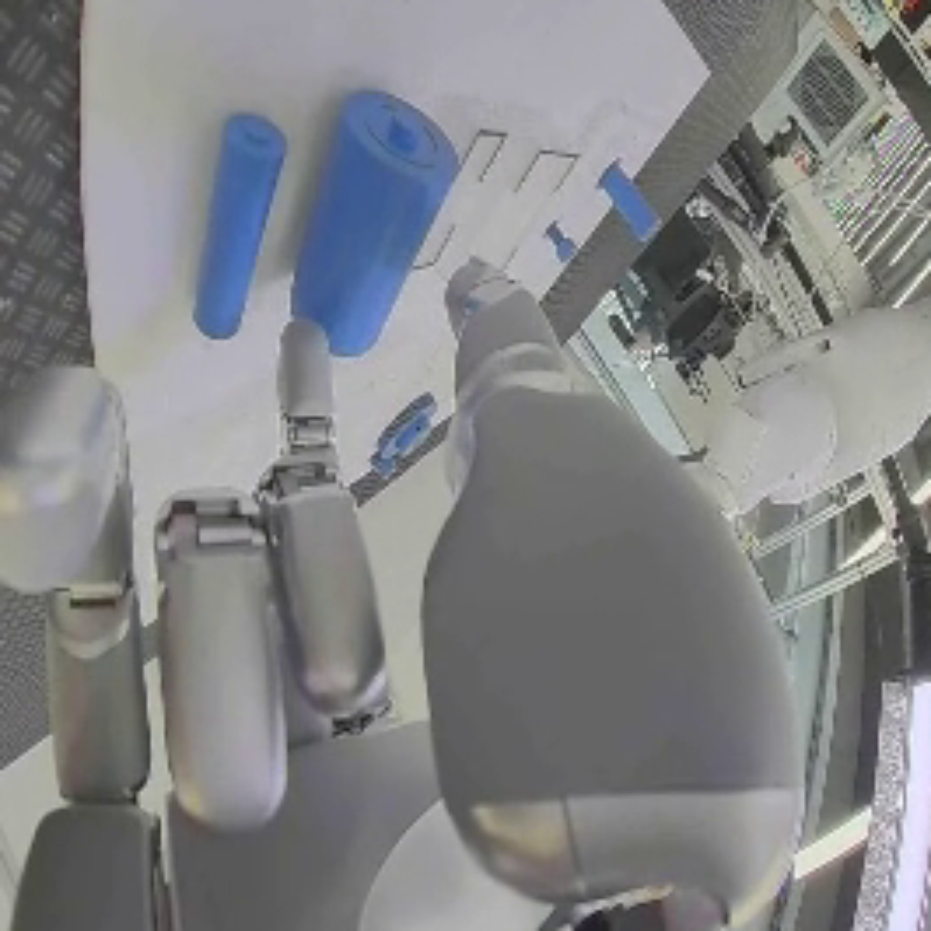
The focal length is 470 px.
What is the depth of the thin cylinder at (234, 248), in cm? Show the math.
Real span ≈ 4.9 cm
Edge pixels: (219, 339), (257, 118)
Span in the image = sqrt((257 - 219)^2 + (339 - 118)^2) = 224 px
Distance from the camera = focal length * real span / span in the image = 470 * 4.9 / 224 = 10.3 cm
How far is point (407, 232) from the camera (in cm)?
11.6
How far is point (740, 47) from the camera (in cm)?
26.6
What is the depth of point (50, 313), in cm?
9.4
